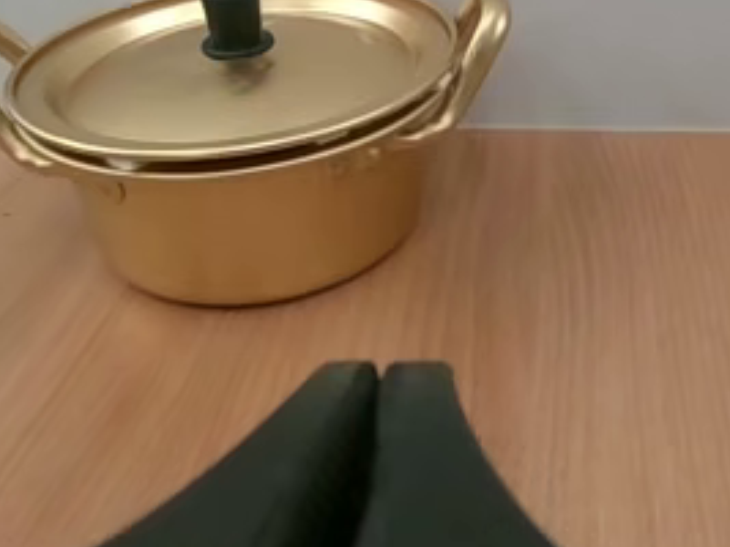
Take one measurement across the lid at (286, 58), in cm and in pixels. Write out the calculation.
True size ≈ 16.4 cm
Opposite edges: (12, 105), (452, 31)
Apparent size = √((452 - 12)² + (105 - 31)²) = 446 px
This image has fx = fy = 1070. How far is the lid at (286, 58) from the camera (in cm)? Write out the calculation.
Distance = focal length × true size / apparent size = 1070 × 16.4 / 446 = 39.3 cm
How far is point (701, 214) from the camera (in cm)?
43.6
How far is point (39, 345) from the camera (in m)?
0.37
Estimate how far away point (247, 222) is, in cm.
36.5
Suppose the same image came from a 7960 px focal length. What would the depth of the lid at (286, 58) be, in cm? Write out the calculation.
Distance = focal length × true size / apparent size = 7960 × 16.4 / 446 = 292.7 cm
